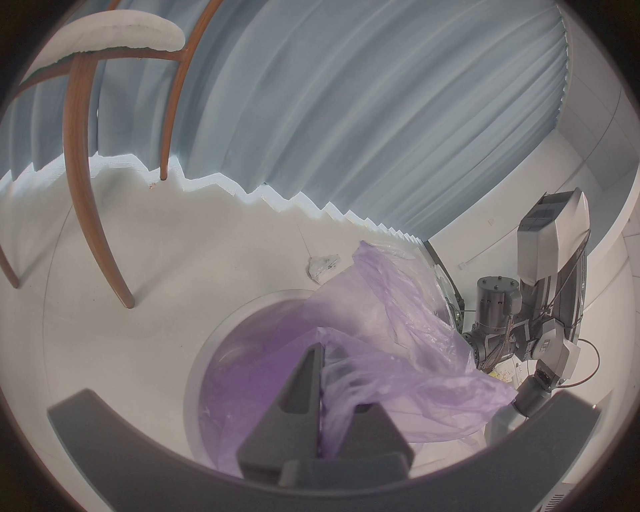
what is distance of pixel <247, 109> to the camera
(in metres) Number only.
0.401

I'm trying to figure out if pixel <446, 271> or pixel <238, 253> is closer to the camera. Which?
pixel <238, 253>

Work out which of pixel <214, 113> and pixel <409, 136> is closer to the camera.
pixel <214, 113>

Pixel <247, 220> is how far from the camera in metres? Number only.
0.564

